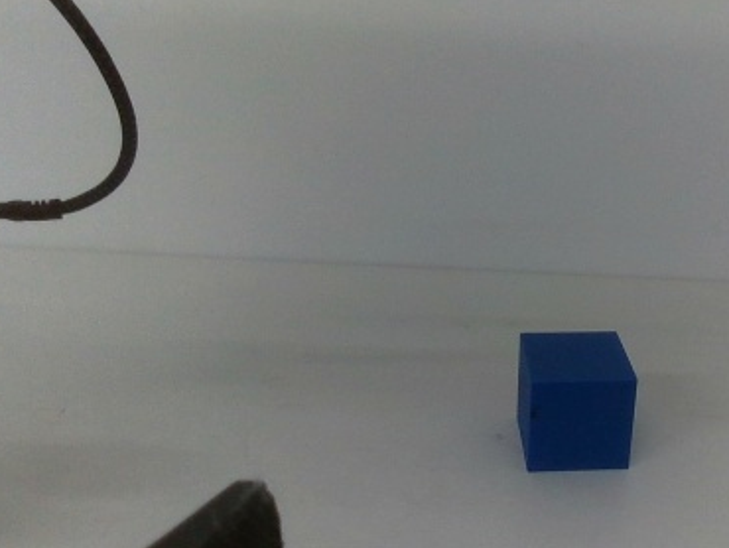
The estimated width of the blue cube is 0.05 m.
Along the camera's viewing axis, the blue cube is 0.41 m out.
